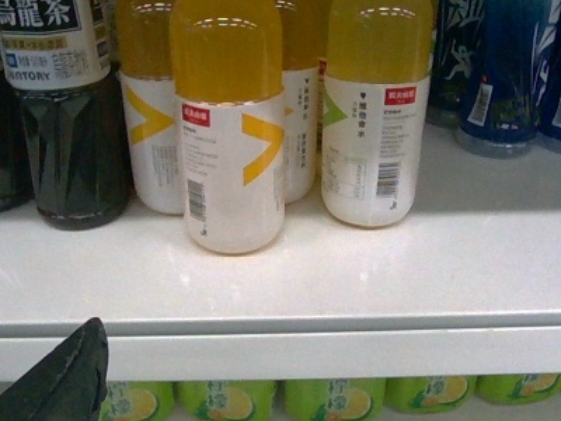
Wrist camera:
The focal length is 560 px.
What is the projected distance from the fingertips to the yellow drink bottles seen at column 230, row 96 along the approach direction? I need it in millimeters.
Approximately 214 millimeters.
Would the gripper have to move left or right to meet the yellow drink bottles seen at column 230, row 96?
Left!
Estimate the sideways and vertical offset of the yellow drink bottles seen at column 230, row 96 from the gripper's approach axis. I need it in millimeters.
42 millimeters to the left, 29 millimeters down.
